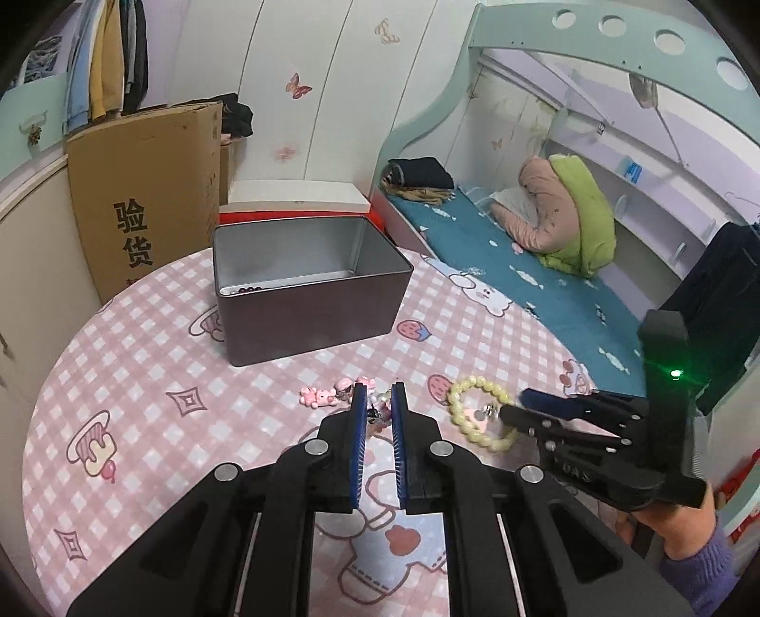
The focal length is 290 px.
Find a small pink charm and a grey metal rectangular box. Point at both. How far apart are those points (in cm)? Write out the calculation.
Small pink charm: pixel (312, 397), depth ≈ 19.4 cm
Grey metal rectangular box: pixel (299, 285), depth ≈ 17.7 cm
Difference in the image plane ≈ 7.5 cm
Depth difference = 19.4 - 17.7 = 1.7 cm
Total distance = √(difference in the image plane² + depth difference²) = √(7.5² + 1.7²) = 7.7 cm
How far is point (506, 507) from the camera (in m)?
0.060
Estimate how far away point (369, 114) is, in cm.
123.1
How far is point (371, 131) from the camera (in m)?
1.306
